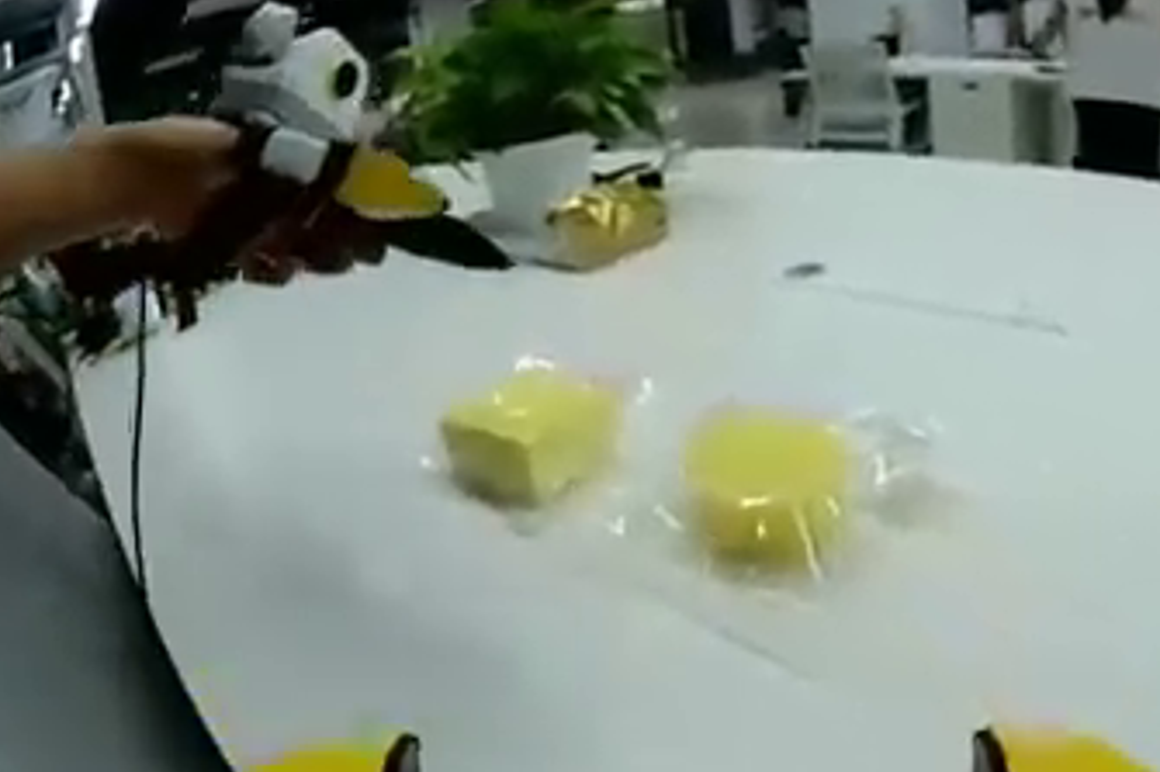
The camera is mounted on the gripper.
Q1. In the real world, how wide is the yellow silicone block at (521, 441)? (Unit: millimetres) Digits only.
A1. 107

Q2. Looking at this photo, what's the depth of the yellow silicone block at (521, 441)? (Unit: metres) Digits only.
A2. 0.386

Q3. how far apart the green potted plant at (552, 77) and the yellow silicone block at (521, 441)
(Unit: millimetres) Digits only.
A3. 627

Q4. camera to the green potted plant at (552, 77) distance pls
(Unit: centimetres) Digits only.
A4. 83.0

